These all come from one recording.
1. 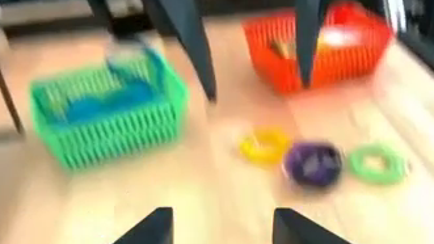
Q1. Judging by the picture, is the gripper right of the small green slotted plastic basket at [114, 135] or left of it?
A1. Right

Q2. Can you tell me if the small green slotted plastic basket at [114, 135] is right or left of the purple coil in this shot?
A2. Left

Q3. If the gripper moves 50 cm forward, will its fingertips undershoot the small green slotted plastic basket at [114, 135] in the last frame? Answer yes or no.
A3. No

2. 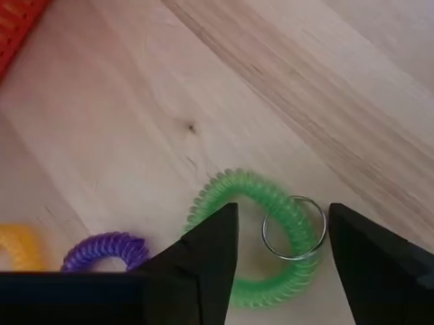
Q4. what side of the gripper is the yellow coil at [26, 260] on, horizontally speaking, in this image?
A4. Left

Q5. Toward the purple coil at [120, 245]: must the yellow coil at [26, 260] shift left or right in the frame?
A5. Right

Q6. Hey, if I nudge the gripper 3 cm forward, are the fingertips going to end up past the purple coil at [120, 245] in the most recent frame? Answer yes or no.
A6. Yes

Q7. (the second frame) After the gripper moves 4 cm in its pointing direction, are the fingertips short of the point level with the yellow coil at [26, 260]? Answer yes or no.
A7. No

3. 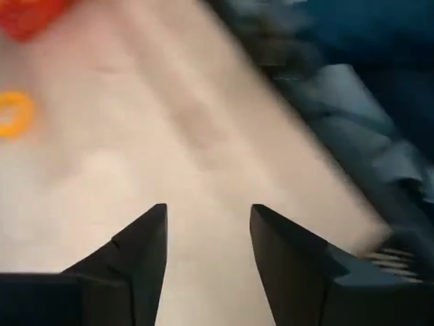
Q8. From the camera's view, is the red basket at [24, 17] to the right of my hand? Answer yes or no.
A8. No

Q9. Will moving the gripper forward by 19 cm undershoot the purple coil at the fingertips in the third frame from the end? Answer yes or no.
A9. Yes

